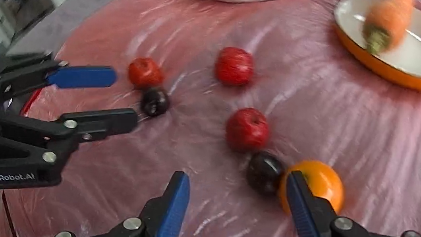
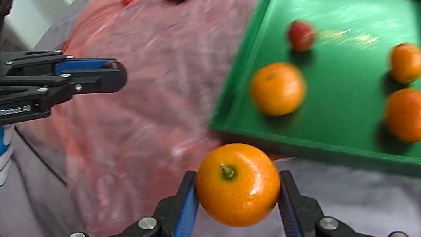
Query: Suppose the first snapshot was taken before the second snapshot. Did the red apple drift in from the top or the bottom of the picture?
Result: The bottom
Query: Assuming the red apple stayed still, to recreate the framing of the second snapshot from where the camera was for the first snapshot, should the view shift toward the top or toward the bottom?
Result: Toward the bottom
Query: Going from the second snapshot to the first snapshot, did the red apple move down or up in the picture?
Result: Down
